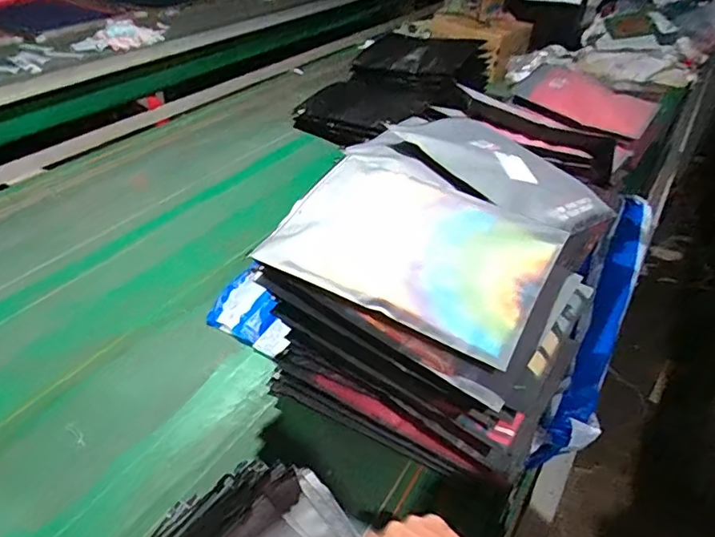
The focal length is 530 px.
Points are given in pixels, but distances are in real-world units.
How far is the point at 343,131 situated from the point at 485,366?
973 mm

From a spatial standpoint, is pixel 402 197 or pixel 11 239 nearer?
pixel 402 197

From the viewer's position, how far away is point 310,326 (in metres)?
0.67

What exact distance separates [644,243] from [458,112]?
427 millimetres

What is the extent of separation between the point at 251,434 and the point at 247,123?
96.5cm

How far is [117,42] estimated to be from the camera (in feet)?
6.44

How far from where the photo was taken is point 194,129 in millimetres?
1455

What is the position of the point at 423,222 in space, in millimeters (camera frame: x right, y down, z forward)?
(81, -57, 651)

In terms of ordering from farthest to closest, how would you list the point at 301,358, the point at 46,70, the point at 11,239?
the point at 46,70, the point at 11,239, the point at 301,358

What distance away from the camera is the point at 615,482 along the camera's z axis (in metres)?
1.73

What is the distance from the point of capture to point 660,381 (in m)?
1.89

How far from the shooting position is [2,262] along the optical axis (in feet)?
3.44

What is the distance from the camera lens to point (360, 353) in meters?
0.64

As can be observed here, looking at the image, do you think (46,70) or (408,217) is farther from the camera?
(46,70)

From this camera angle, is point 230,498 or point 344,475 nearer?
point 230,498

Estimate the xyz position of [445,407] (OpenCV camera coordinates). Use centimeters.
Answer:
(10.3, 16.2, 61.6)

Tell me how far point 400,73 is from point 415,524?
4.177 feet

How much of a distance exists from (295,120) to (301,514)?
1120mm

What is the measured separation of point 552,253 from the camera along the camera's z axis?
2.138ft

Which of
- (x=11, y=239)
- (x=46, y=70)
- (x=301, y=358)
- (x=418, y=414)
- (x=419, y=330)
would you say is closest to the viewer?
(x=419, y=330)

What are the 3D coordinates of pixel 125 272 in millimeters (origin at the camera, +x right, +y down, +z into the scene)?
(-473, 7, 1078)

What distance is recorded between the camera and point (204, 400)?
75.4 cm

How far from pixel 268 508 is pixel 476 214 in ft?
1.40
